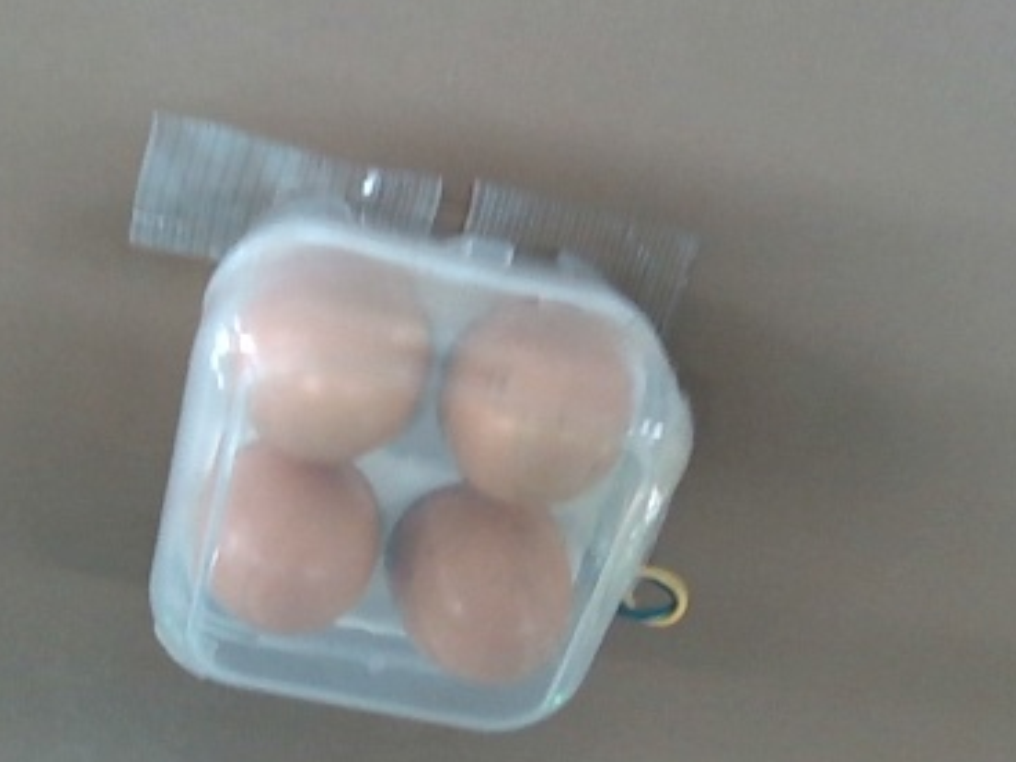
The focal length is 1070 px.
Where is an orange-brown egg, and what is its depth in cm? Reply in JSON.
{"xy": [539, 385], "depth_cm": 21.3}
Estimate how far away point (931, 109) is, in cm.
24.6
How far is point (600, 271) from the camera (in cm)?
25.8
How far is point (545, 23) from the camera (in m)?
0.23
